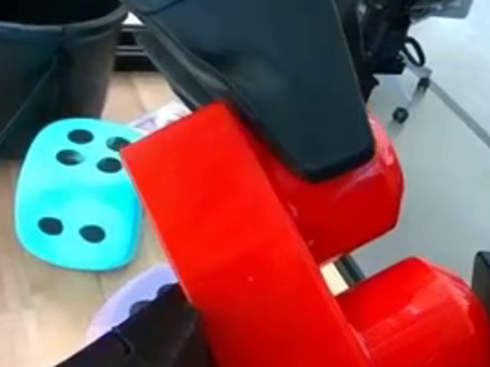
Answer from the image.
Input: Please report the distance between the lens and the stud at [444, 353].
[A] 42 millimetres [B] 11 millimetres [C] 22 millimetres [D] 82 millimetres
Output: D
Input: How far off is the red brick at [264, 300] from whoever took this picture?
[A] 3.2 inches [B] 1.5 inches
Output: A
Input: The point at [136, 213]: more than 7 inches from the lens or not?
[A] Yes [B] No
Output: A
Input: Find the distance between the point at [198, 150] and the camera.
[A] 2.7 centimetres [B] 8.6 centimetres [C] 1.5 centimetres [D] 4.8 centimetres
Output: B
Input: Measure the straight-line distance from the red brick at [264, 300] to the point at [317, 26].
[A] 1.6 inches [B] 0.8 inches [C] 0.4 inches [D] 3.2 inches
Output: A
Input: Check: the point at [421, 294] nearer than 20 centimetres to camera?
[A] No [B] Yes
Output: B
